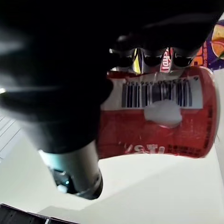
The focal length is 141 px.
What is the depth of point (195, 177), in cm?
54.7
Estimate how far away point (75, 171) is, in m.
0.076
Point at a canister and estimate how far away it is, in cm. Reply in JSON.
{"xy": [162, 117], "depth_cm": 9.1}
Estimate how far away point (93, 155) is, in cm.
7.8
